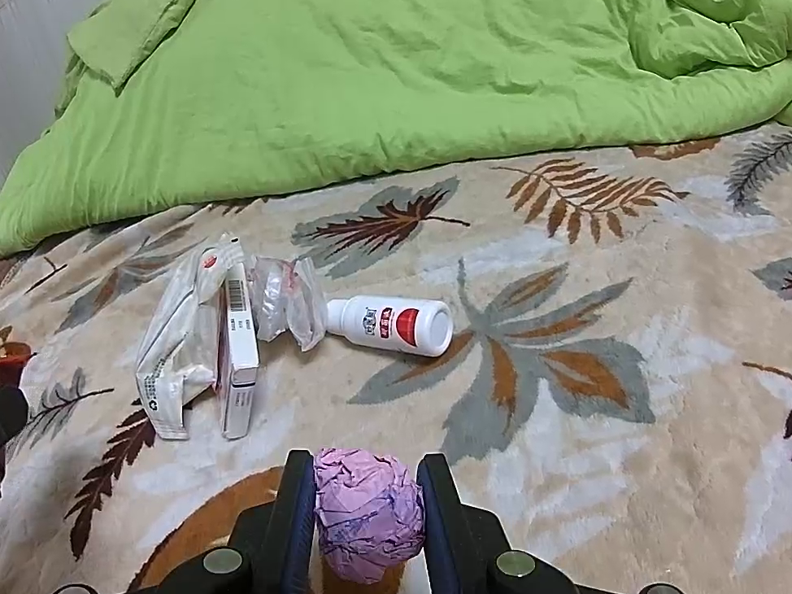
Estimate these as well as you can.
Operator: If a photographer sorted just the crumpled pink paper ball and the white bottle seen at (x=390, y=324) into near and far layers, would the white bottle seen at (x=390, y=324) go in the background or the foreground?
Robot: the background
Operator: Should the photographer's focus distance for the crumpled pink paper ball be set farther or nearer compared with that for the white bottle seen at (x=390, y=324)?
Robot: nearer
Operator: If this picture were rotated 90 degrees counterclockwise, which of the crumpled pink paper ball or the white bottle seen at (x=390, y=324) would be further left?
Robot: the white bottle
